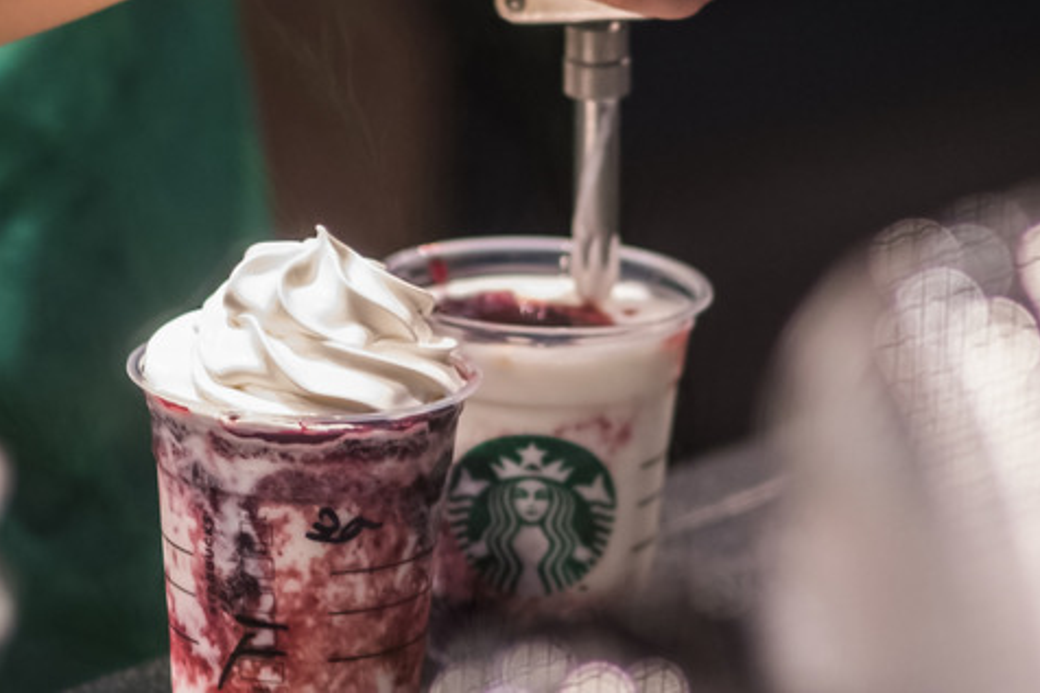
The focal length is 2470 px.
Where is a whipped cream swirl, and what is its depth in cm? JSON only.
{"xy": [304, 337], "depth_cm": 66.5}
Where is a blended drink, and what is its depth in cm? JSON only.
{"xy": [553, 418], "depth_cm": 75.1}
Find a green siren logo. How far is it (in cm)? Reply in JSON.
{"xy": [532, 512], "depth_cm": 76.3}
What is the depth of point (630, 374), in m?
0.755
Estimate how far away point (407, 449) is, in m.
0.666
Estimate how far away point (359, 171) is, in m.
0.864
